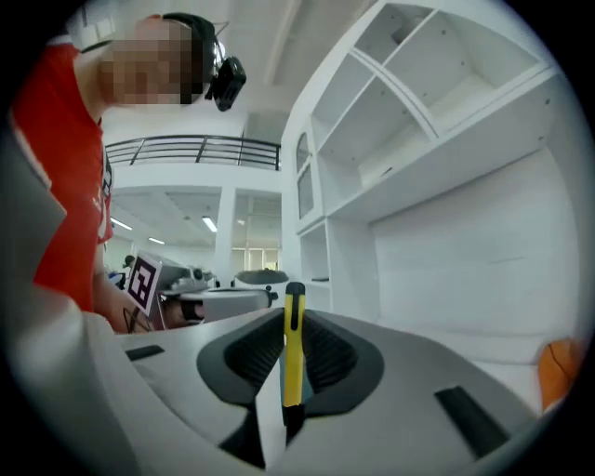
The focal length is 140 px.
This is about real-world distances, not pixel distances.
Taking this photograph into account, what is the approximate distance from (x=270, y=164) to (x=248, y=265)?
4262mm

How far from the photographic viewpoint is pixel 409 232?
0.414 metres

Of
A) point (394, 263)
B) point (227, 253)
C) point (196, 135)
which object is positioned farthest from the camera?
point (196, 135)

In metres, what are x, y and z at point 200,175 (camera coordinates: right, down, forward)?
(-1.485, -0.921, 1.757)

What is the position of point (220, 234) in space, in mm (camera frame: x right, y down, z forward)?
(-1052, -24, 1740)

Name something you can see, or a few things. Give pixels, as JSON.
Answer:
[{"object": "yellow utility knife", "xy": [292, 350]}]

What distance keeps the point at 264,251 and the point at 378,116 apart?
5.808 metres

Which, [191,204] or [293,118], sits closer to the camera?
[293,118]

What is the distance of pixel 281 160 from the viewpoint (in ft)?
7.650

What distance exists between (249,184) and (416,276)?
2.209 m

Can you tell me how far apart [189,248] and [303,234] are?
21.143ft

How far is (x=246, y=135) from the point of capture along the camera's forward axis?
284.3 centimetres

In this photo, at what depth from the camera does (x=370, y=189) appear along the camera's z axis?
0.312 meters

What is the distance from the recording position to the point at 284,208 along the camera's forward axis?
2.018 m

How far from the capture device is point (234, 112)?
2655 millimetres

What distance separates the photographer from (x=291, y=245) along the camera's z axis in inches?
63.56

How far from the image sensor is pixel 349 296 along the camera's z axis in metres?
0.462

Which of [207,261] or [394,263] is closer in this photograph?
[394,263]
